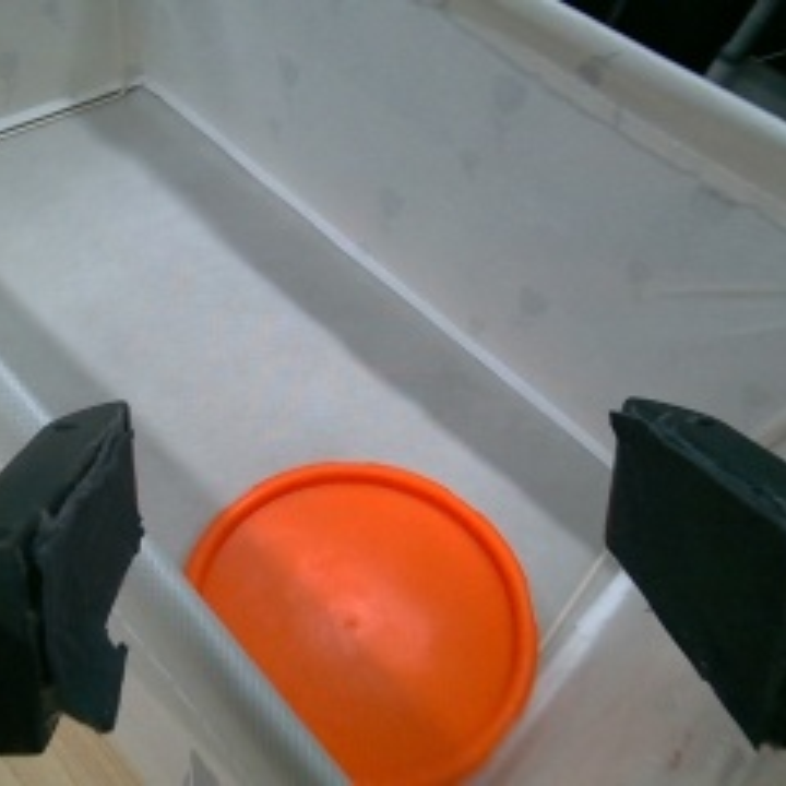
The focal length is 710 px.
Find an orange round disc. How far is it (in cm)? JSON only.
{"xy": [365, 617], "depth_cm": 31.2}
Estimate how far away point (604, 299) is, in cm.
34.5
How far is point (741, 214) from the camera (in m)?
0.281
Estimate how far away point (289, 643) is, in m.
0.303
